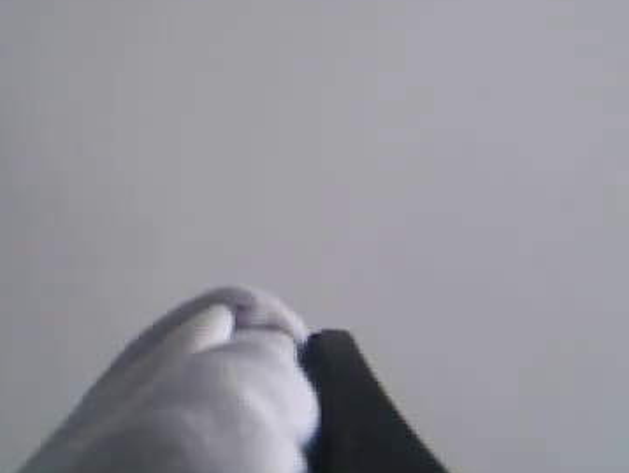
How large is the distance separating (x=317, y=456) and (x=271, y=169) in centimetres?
32.2

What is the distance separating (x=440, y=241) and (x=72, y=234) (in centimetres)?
17.5

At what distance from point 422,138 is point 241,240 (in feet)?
0.33

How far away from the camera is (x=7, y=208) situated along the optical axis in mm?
403

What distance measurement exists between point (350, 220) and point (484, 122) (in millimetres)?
79

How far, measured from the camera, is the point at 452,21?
1.312 ft

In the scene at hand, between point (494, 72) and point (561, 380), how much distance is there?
155 mm

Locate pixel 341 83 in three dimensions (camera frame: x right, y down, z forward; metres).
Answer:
(0.013, -0.072, 0.402)

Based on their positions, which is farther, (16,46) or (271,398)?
(16,46)

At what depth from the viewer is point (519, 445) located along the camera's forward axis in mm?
446

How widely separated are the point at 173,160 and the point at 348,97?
8.8 centimetres

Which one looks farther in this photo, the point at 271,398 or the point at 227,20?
the point at 227,20

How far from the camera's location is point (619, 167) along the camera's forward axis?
1.379 feet

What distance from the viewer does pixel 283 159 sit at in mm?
407

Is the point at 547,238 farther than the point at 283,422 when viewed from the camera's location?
Yes

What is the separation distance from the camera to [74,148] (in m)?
0.40

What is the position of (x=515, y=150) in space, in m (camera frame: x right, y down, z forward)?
(0.096, -0.041, 0.415)

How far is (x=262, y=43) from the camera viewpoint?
0.40 meters

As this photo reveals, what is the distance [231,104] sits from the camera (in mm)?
400

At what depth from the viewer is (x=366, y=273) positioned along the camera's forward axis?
422mm

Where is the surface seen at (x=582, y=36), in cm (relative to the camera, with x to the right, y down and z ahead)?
(12.6, -9.4, 40.6)
